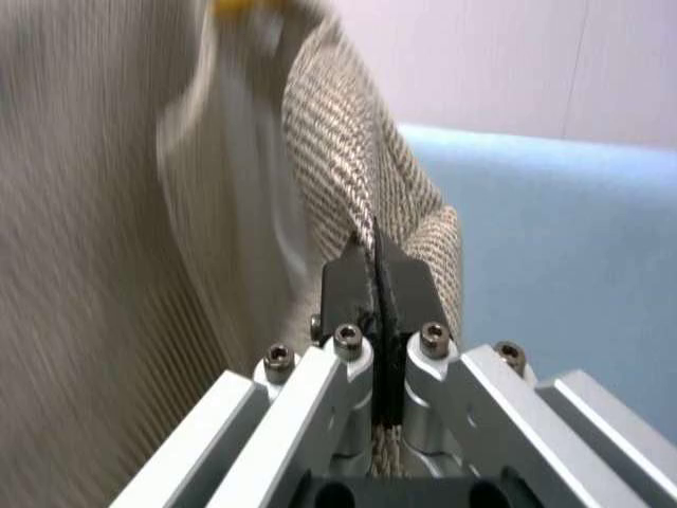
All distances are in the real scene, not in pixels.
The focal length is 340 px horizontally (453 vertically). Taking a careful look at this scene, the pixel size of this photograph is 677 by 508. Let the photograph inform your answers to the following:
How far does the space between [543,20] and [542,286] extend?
0.326m

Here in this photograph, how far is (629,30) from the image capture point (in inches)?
18.49

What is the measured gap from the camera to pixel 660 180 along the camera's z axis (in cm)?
36.9

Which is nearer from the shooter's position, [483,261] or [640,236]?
[640,236]

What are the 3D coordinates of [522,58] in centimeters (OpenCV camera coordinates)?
(31.7, -24.9, 57.6)

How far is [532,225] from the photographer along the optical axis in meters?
0.469

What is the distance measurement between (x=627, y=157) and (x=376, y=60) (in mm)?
500

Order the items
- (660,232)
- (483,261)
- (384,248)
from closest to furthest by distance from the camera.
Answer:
(384,248), (660,232), (483,261)

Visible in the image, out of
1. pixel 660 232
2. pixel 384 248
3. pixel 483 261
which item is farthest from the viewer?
pixel 483 261

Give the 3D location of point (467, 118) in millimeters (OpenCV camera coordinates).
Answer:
(256, -199, 661)

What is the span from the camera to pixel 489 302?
526 millimetres

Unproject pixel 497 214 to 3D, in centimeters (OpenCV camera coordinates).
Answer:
(24.1, -4.5, 50.5)

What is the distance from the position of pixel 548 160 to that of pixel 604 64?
0.158 metres

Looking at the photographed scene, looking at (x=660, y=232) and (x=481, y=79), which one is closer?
(x=660, y=232)

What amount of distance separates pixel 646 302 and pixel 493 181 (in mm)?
211

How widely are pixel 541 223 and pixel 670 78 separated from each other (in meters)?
0.216

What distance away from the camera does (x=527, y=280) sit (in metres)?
0.479

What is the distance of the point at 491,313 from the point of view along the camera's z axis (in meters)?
0.526

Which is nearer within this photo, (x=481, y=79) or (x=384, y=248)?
(x=384, y=248)

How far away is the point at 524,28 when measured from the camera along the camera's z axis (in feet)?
1.845

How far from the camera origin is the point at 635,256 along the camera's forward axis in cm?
38.3

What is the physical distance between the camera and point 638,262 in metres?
0.381

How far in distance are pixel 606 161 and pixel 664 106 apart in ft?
0.441
